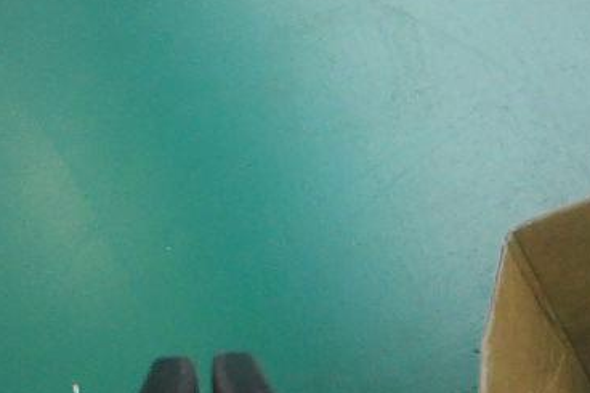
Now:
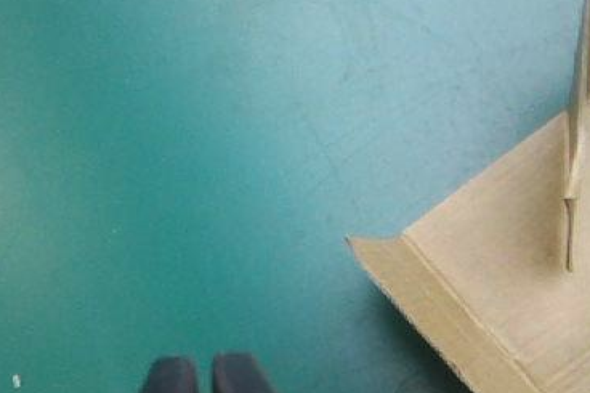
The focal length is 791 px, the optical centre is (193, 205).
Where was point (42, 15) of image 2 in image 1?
[103, 41]
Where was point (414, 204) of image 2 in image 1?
[462, 222]
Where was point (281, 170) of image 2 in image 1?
[330, 189]
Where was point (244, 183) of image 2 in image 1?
[294, 201]
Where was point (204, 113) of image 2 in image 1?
[256, 133]
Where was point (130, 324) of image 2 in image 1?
[183, 337]
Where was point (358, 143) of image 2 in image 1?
[406, 162]
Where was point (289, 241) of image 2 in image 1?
[337, 257]
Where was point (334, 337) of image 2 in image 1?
[381, 352]
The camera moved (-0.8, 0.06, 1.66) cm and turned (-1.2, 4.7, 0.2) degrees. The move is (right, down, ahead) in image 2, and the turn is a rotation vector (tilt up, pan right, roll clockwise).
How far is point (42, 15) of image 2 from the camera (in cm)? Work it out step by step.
In image 1: (103, 41)
Lens distortion: small
With the camera's turn undone = (103, 41) rotated by (1.2, -4.7, -0.2) degrees = (35, 22)
Parallax in x = 35 - 42 = -7 px, too small to triangulate
Estimated depth ≈ 49.5 cm
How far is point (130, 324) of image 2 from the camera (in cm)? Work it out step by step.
In image 1: (183, 337)
Lens distortion: small
With the camera's turn undone = (183, 337) rotated by (1.2, -4.7, -0.2) degrees = (118, 321)
Parallax in x = 118 - 130 = -12 px
Pixels from centre = 118 - 193 = -75 px
Depth = (focal length × move right - pixels from centre × move ahead) / parallax = (791 × (-0.8) - (-75) × 1.66) / (-12) = (-632.8 - (-124.5)) / (-12) = -508.3 / (-12) = 42.4 cm
